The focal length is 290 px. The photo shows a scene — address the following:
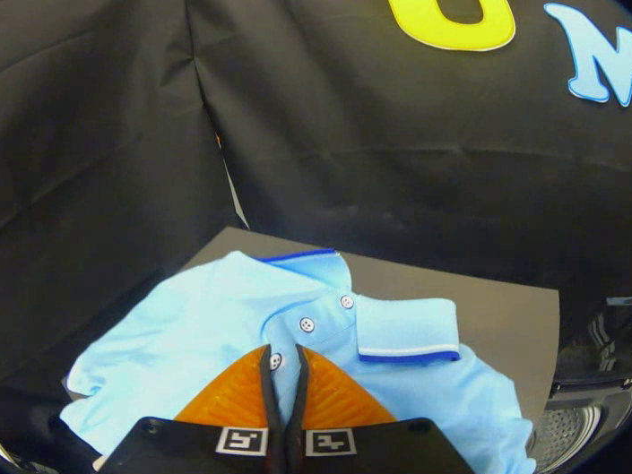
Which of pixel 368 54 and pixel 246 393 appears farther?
pixel 368 54

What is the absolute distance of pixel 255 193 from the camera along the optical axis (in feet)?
2.460

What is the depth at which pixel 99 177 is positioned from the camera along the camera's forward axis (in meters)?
0.506

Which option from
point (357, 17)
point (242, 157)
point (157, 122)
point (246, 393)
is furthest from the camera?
point (242, 157)

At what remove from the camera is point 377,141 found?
2.066ft

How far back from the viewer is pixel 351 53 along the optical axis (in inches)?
19.81

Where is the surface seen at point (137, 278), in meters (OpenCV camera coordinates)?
(-0.471, 0.132, 0.657)

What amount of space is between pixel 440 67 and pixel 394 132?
21.6 centimetres

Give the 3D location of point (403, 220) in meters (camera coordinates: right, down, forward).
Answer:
(0.232, -0.047, 0.738)

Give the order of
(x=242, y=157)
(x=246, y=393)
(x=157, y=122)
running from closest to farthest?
(x=246, y=393), (x=157, y=122), (x=242, y=157)

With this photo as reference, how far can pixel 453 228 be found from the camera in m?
0.707

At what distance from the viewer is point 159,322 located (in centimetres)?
21.4

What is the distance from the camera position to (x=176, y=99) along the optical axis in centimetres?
55.2

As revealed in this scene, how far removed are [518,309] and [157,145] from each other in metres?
0.731

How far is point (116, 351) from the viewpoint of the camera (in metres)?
0.183

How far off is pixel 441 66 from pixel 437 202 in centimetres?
38.1

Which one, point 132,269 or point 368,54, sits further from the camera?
point 132,269

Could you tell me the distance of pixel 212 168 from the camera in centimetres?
68.3

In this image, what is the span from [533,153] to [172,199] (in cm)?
88.9

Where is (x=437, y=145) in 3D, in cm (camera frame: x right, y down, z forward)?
(28.5, -23.9, 59.8)

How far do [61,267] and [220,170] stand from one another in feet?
1.686

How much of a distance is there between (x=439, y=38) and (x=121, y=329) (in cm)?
78.2

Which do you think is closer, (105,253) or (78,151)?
(78,151)
